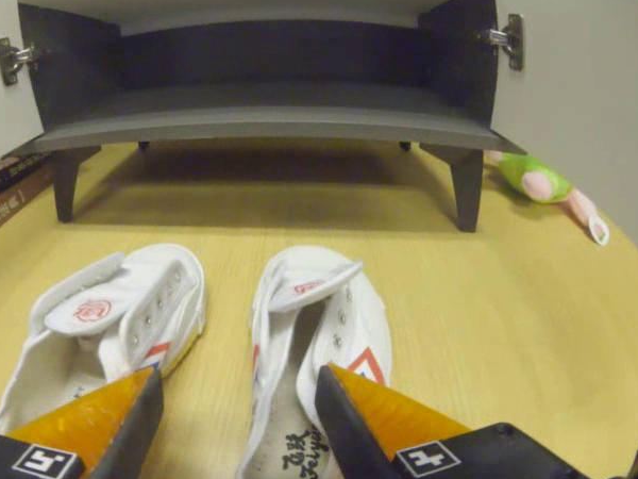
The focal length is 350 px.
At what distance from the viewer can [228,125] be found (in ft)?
0.791

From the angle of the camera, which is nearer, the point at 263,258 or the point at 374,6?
the point at 263,258

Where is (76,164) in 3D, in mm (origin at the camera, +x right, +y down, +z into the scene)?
(-249, -94, 282)

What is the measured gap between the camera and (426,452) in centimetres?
7.6

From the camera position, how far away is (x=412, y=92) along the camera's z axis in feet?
1.327

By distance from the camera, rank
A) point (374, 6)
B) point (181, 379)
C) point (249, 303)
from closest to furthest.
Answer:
point (181, 379) → point (249, 303) → point (374, 6)

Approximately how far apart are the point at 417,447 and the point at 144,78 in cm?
58.3

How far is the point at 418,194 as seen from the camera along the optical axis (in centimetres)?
41.9

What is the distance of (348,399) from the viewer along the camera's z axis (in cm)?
12.0

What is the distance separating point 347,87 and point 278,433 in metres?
0.409

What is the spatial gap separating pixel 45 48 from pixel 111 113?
127mm

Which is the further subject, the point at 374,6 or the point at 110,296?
the point at 374,6

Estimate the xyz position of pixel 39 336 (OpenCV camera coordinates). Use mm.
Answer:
(-132, 56, 118)

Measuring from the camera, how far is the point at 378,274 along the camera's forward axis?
29.2 cm

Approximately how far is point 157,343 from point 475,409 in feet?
0.688

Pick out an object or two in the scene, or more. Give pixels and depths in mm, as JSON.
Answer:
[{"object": "wooden floor", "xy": [503, 330], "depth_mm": 244}, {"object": "shoe cabinet", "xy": [269, 117], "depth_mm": 253}]

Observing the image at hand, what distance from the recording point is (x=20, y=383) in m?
0.105

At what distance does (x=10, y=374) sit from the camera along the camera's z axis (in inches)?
6.01
